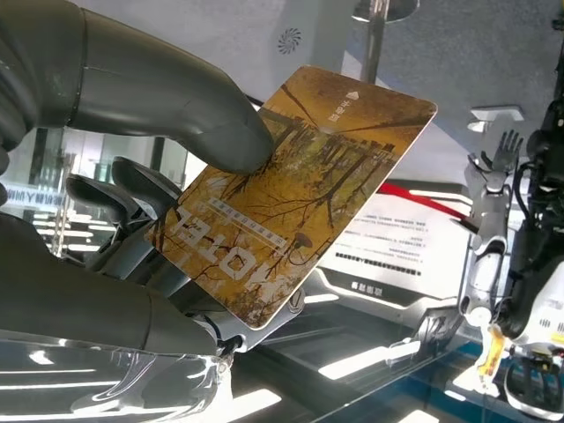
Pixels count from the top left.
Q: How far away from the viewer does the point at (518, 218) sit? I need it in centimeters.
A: ~167.5 cm
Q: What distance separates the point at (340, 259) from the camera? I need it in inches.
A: ~324.0 in
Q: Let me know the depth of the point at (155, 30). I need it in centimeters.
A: ~260.1 cm
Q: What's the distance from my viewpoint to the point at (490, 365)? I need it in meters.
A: ~1.660 m
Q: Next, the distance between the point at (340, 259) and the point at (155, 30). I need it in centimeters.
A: ~644.0 cm
